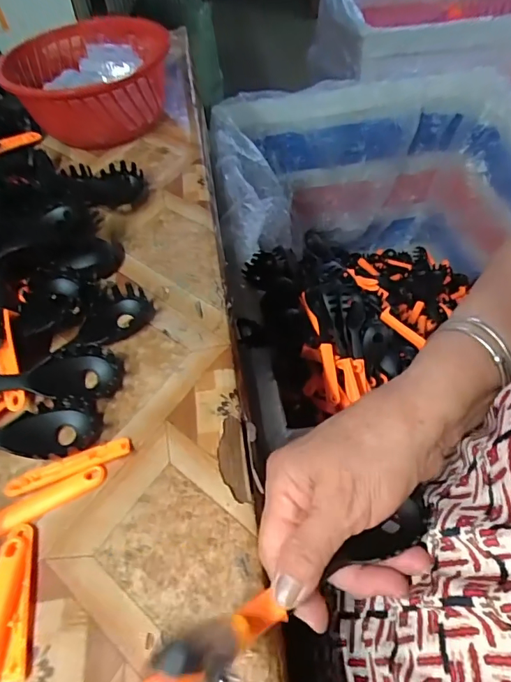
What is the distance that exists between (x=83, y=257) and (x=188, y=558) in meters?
0.251

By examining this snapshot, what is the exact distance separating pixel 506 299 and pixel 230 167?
69.1 centimetres

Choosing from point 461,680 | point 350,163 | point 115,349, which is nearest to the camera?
point 461,680

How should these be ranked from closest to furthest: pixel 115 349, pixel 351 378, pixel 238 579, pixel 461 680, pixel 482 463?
pixel 461 680 → pixel 482 463 → pixel 238 579 → pixel 115 349 → pixel 351 378

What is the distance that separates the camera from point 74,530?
0.891 ft

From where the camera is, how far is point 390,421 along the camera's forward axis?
233 millimetres

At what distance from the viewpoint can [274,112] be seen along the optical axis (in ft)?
3.605

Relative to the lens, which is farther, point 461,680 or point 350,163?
point 350,163

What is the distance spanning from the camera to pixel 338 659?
289 mm

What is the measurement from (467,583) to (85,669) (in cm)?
18.5

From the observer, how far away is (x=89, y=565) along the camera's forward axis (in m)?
0.259

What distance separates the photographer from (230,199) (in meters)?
0.818

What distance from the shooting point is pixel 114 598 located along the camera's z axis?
0.248 meters

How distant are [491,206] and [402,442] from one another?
1.022 metres

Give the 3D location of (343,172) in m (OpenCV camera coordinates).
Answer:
(0.220, -0.421, 1.167)

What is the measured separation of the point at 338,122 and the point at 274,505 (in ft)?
3.508

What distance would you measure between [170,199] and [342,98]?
0.809 metres

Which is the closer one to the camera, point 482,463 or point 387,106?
point 482,463

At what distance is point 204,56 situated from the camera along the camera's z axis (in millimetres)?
1097

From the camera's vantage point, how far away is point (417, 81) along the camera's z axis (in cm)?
107.3

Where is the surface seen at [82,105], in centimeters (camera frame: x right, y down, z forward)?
(-16.9, -23.1, 46.2)

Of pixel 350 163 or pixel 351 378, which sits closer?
pixel 351 378

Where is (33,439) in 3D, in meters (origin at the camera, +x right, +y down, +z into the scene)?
(-0.140, 0.062, 0.296)
